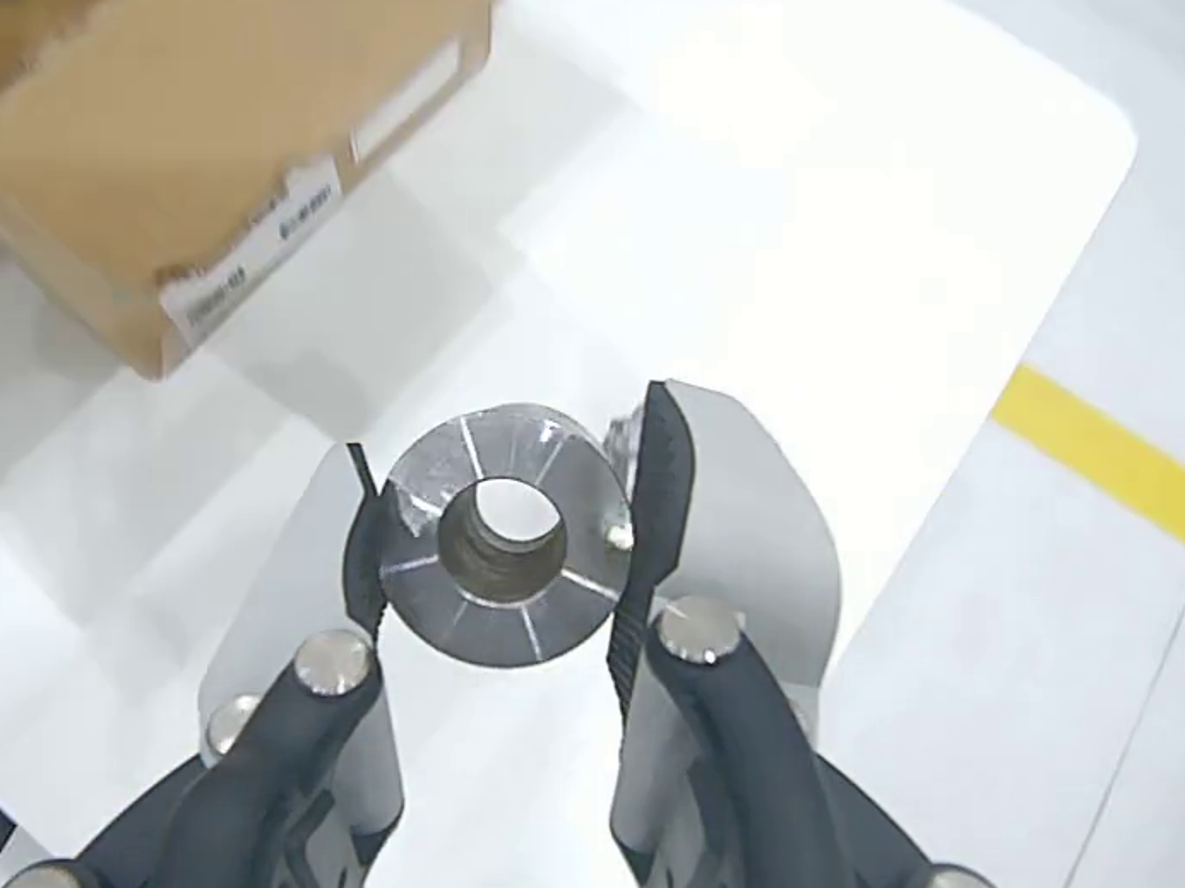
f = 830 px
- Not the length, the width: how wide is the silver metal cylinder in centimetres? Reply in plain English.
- About 3.4 cm, judging by the image.
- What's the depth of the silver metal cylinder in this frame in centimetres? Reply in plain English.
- The camera is 11.1 cm from the silver metal cylinder.
